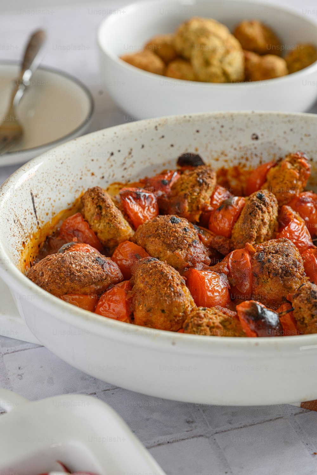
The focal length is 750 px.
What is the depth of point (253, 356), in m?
0.42
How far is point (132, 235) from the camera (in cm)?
55.8
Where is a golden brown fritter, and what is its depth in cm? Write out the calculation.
Location: (75, 273)
Opposite edges: (27, 274), (120, 272)
Size in pixels = √((120 − 27)² + (274 − 272)²) = 93 px
Physical size ≈ 6.2 cm
Depth = focal length × physical size ÷ size in pixels = 750 × 6.2 ÷ 93 = 50.0 cm
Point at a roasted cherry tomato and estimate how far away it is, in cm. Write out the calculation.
Location: (238, 273)
Opposite edges: (235, 250), (242, 298)
Size in pixels = √((242 − 235)² + (298 − 250)²) = 49 px
Physical size ≈ 3.4 cm
Depth = focal length × physical size ÷ size in pixels = 750 × 3.4 ÷ 49 = 52.0 cm
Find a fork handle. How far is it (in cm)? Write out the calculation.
Location: (32, 55)
Opposite edges: (24, 84), (41, 30)
Size in pixels = √((41 − 24)² + (84 − 30)²) = 57 px
Physical size ≈ 6.4 cm
Depth = focal length × physical size ÷ size in pixels = 750 × 6.4 ÷ 57 = 84.2 cm
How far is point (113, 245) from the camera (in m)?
0.56
